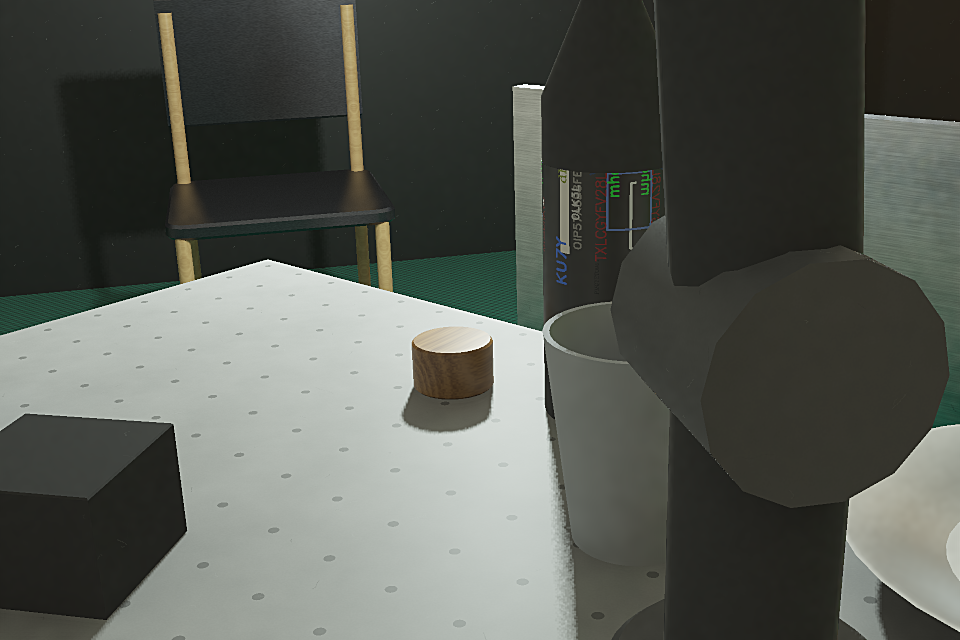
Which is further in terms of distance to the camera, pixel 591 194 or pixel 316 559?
pixel 591 194

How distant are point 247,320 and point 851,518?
0.496 meters

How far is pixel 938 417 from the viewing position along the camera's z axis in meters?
1.009

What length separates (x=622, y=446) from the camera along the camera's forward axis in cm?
49.1

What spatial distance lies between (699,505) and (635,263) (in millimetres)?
80

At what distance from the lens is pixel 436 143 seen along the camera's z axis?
3437 millimetres

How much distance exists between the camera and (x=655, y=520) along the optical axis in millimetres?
507

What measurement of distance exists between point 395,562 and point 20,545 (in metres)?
0.162

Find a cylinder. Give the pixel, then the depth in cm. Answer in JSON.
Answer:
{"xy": [452, 362], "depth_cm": 69.5}

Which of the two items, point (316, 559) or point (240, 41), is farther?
point (240, 41)

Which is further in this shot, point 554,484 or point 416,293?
point 416,293

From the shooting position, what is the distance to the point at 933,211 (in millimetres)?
963

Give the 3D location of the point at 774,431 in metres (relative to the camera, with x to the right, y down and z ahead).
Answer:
(0.082, 0.031, 0.318)

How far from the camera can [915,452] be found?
1.879 feet

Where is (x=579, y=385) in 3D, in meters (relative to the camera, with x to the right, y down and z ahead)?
(0.043, 0.028, 0.488)

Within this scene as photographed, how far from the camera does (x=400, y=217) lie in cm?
348.4

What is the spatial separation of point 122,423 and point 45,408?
198 mm

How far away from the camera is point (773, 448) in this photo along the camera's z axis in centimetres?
32.0
